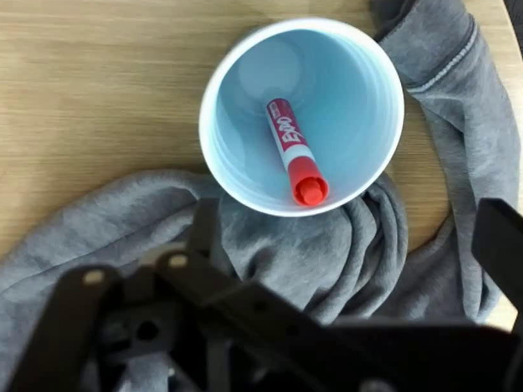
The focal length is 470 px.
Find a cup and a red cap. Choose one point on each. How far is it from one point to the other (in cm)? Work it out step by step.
Cup: at (309, 62), depth ≈ 30.8 cm
Red cap: at (309, 187), depth ≈ 22.7 cm
Difference across the image ≈ 7.8 cm
Depth difference = 30.8 - 22.7 = 8.1 cm
Total distance = √(difference across the image² + depth difference²) = √(7.8² + 8.1²) = 11.2 cm
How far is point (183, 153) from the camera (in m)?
0.345
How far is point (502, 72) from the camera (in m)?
0.355
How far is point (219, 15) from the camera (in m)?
0.311
